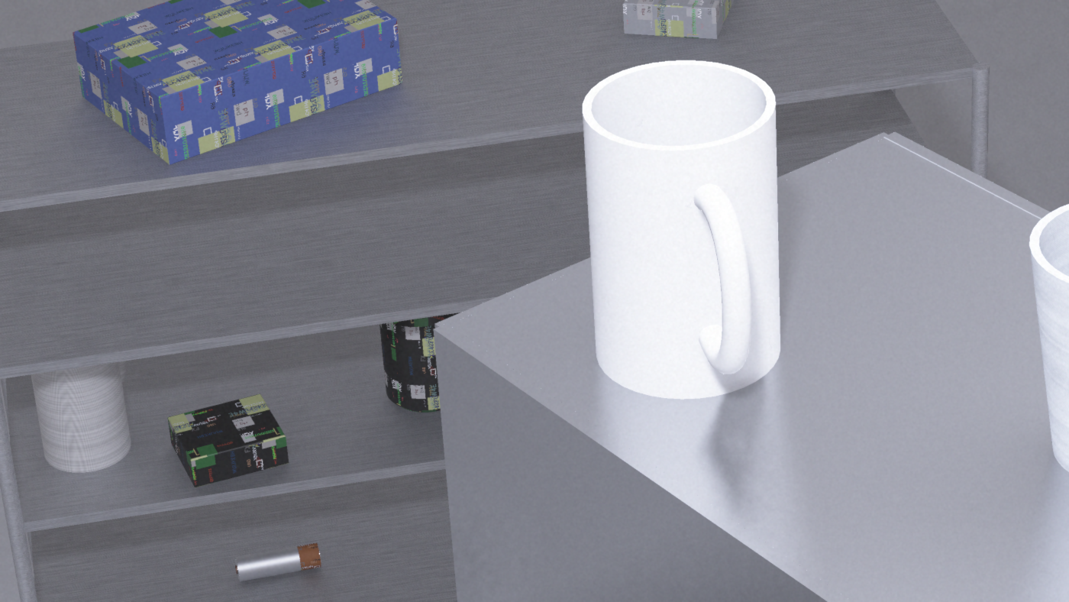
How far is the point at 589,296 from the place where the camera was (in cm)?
116.5

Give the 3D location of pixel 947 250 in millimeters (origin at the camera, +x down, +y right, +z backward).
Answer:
(-19, 157, -1178)

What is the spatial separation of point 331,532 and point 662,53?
1.733 feet

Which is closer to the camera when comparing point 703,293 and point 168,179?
point 703,293

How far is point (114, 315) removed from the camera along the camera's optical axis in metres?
2.443

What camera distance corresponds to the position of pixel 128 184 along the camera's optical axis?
2.326 metres

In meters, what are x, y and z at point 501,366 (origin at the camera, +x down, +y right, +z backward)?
(0.024, -0.012, -1.125)

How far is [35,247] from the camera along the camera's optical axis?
8.348 ft

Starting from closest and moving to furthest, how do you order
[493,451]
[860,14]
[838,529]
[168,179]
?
[838,529] → [493,451] → [168,179] → [860,14]

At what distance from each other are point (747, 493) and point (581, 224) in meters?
1.482

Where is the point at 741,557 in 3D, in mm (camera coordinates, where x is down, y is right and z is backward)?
(85, 69, -1027)

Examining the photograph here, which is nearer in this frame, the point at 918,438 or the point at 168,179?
the point at 918,438

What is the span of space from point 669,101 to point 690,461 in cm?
13.4

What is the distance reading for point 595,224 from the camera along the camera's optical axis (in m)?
1.088

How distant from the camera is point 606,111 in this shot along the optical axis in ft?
3.602

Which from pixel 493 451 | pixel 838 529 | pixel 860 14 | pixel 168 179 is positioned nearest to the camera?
pixel 838 529

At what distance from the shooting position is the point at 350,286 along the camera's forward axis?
246.0 cm

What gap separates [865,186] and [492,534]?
20.5cm

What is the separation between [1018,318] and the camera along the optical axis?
1.133 meters

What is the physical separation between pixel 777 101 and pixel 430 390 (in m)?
0.386

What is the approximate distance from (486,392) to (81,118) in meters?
1.342

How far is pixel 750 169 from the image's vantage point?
1.063 meters
